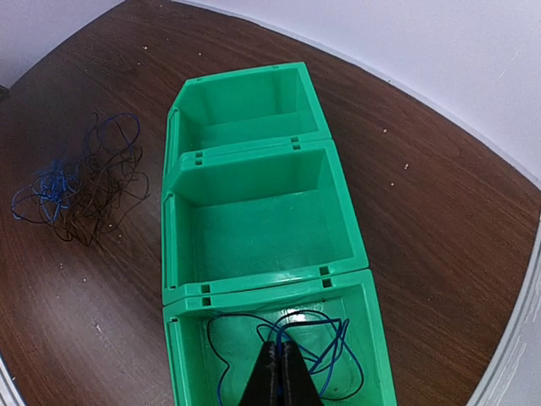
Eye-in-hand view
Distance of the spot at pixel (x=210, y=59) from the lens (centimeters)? 44.2 cm
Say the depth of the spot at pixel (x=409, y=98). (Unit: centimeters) 38.7 cm
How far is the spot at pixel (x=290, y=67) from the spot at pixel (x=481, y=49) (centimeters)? 26.4 cm
